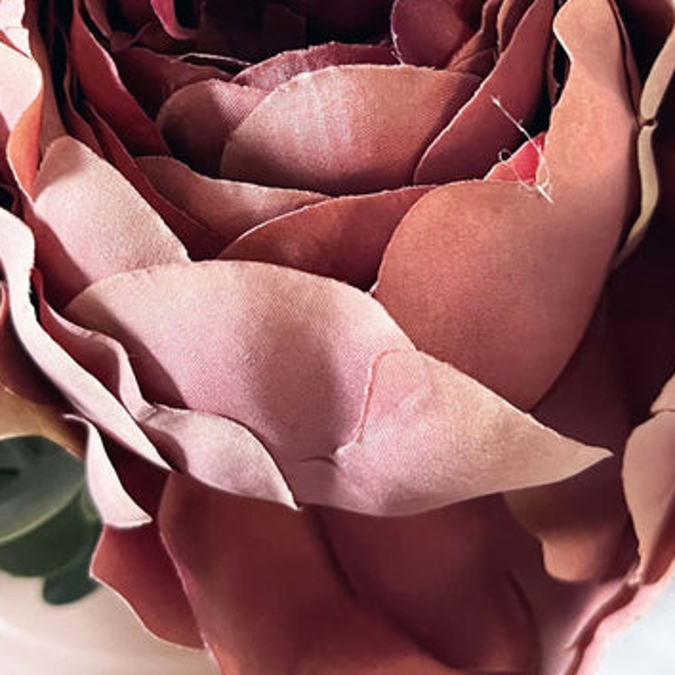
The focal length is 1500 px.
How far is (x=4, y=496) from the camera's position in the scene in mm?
255

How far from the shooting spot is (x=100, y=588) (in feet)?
0.93

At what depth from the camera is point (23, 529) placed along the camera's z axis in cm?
24

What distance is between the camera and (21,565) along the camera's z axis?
0.26 meters

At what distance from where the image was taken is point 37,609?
0.29 meters

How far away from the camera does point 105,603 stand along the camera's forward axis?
11.3 inches

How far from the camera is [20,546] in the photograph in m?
0.25

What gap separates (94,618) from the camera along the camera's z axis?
290 mm
